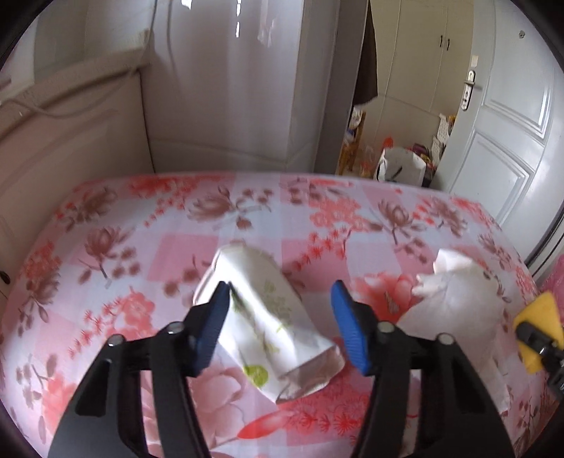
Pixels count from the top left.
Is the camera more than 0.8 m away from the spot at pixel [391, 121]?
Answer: yes
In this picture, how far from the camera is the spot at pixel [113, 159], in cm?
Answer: ~31 cm
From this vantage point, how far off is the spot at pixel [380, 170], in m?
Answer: ~1.31 m
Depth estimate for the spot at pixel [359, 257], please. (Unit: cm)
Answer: ~19 cm
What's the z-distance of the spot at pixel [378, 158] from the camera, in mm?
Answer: ~1390 mm
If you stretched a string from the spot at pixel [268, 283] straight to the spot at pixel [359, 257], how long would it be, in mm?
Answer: ~108 mm
